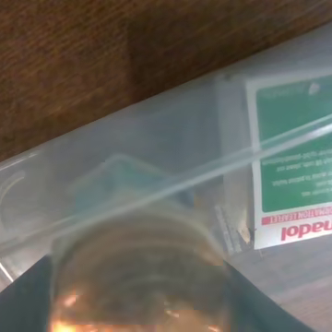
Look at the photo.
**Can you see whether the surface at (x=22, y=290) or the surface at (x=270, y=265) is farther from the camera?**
The surface at (x=270, y=265).

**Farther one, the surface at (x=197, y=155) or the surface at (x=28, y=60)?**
The surface at (x=197, y=155).

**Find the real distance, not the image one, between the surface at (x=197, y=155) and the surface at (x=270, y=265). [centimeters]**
Roughly 6.8 cm.

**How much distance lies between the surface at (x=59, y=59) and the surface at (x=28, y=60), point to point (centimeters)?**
Roughly 1.0 cm.

